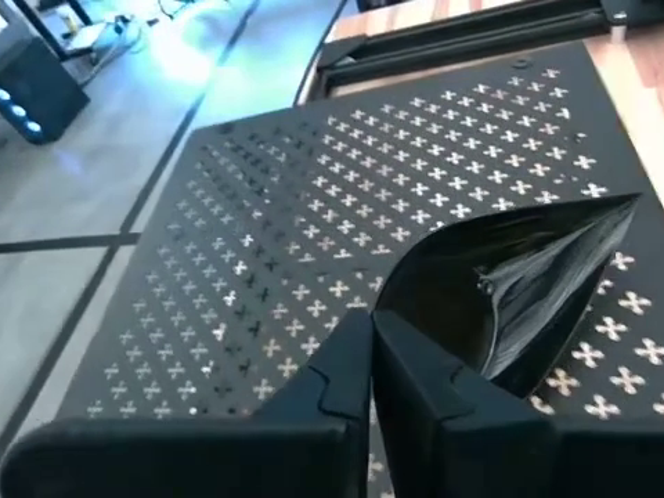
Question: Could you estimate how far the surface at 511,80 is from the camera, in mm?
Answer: 218 millimetres

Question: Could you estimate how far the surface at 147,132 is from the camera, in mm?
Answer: 2591 millimetres

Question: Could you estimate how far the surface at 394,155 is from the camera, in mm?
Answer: 211 millimetres

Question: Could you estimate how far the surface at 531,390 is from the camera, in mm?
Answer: 127 millimetres

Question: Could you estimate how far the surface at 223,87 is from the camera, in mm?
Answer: 2643 millimetres

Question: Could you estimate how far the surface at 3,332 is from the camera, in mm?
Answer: 1819 millimetres

